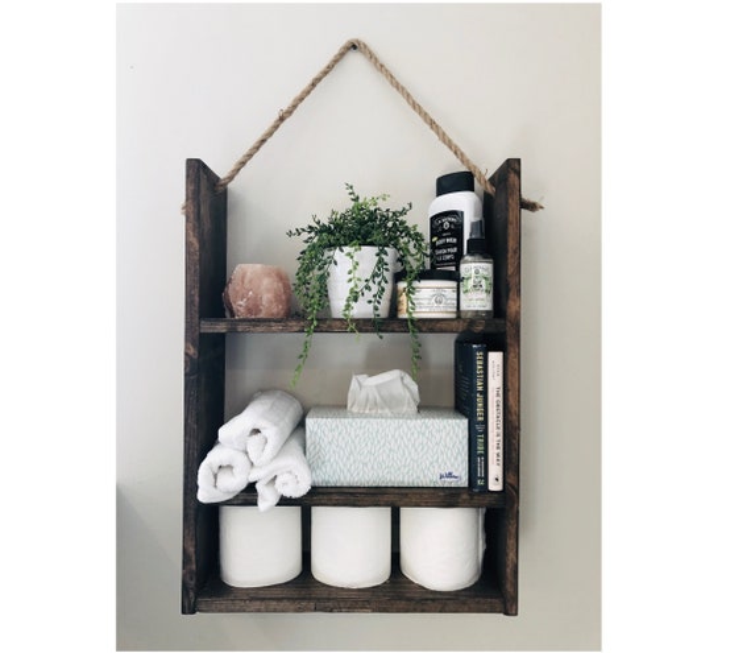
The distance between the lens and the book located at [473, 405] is 0.819 meters.
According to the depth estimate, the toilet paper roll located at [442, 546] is 0.838 meters from the camera.
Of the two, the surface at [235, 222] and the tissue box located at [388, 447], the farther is the surface at [235, 222].
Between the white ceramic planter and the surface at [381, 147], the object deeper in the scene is the surface at [381, 147].
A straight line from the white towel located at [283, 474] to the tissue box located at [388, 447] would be 0.142 meters long.
